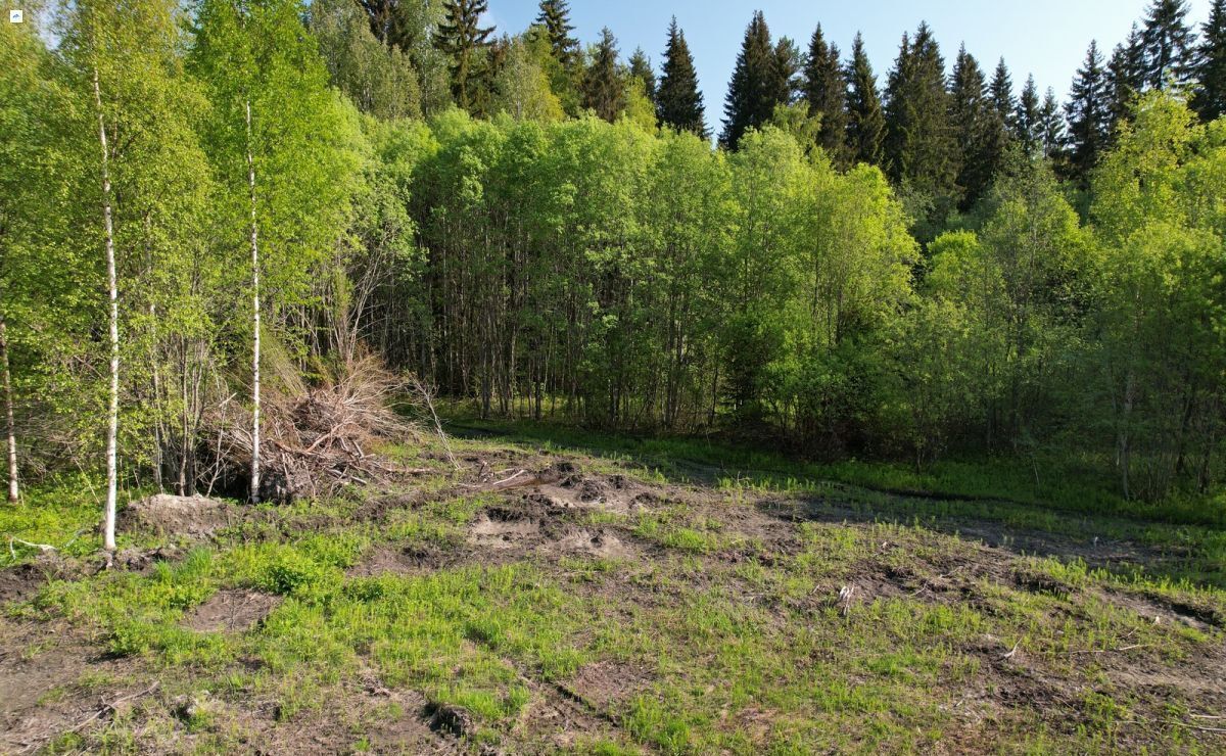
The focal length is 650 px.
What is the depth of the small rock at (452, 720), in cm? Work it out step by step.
Edge pixels: (431, 712), (475, 729)
Physical size ≈ 38.7 cm
Apparent size = sqrt((475 - 431)^2 + (729 - 712)^2) = 47 px
Depth = focal length * physical size / apparent size = 650 * 38.7 / 47 = 535.2 cm
